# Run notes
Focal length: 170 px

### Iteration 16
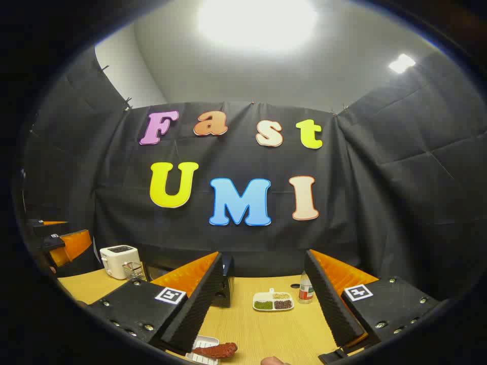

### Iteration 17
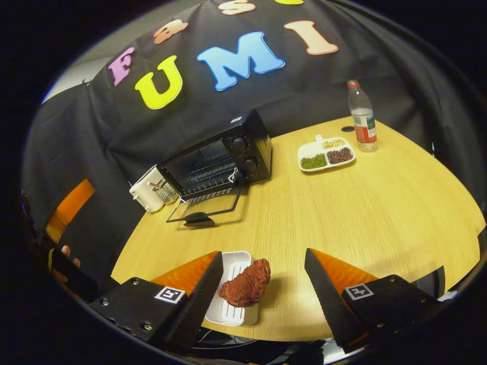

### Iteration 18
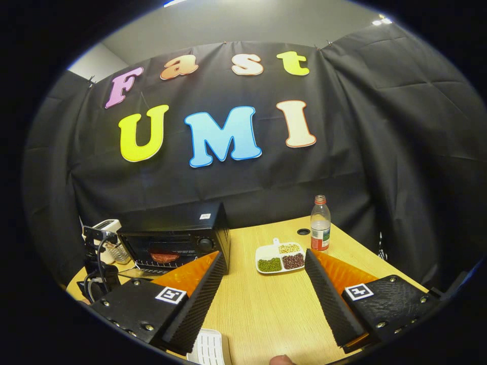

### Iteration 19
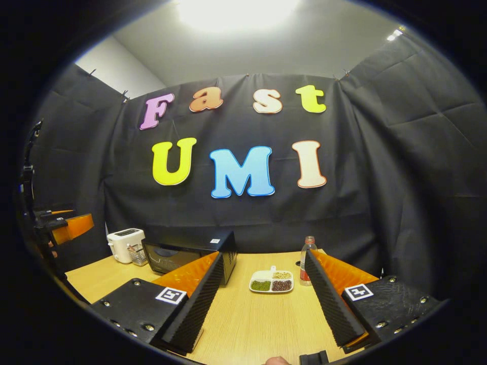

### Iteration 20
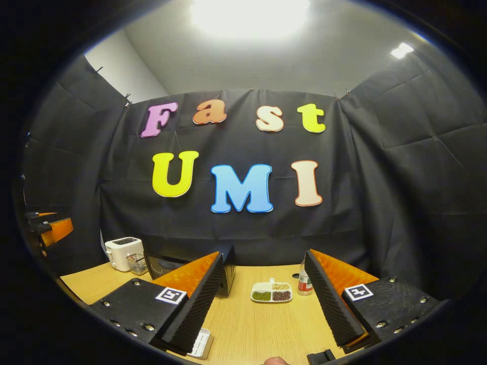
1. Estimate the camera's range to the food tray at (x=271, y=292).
Maybe 45.9 centimetres.
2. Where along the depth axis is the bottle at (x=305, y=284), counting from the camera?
Roughly 42.4 centimetres.
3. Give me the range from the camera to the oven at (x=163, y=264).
I'd estimate 47.0 centimetres.
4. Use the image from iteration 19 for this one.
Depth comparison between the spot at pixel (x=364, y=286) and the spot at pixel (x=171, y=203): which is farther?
The spot at pixel (x=171, y=203) is more distant.
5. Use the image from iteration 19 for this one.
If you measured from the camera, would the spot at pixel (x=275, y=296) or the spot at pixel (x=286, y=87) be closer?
The spot at pixel (x=275, y=296), it seems.
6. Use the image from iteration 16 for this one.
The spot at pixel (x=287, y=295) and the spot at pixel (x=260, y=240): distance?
My estimate is 38.1 centimetres.
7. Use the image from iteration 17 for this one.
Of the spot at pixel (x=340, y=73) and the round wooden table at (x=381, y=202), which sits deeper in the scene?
It's the spot at pixel (x=340, y=73).
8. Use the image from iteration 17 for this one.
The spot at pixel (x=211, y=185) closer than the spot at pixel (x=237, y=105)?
Yes
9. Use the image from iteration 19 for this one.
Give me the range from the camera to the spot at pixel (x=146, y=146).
Its depth is about 94.9 centimetres.
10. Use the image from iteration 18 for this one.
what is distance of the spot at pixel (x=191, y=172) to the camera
72.3 centimetres, roughly.
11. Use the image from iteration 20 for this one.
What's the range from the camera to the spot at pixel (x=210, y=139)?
Close to 95.8 centimetres.
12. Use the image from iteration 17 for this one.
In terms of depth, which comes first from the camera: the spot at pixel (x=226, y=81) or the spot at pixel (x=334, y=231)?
The spot at pixel (x=334, y=231), I think.
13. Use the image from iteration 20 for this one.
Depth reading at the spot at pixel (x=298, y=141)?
About 92.2 centimetres.
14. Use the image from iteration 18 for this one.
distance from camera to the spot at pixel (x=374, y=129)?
Its depth is about 56.3 centimetres.
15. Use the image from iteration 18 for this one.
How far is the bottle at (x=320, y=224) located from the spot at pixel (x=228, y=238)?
Estimated: 33.0 centimetres.
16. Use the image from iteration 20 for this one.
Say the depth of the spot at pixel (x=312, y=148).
Approximately 90.4 centimetres.
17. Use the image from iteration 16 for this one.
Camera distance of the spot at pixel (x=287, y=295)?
Around 47.7 centimetres.
